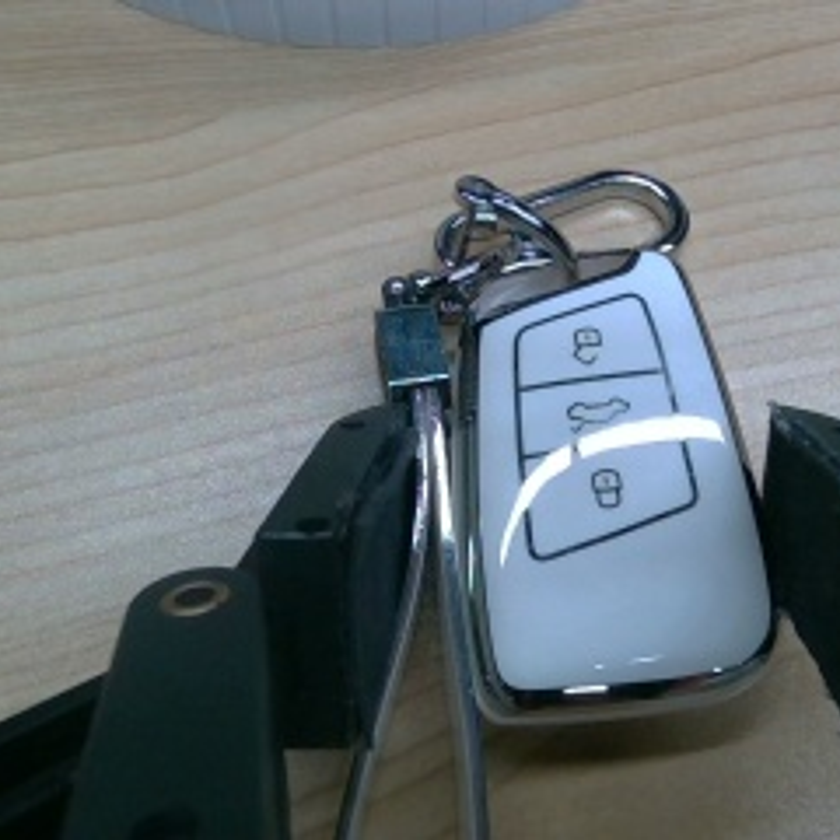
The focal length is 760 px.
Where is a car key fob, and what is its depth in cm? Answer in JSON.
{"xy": [621, 600], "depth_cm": 8.2}
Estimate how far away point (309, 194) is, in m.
0.14
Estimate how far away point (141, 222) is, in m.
0.13
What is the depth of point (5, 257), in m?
0.12
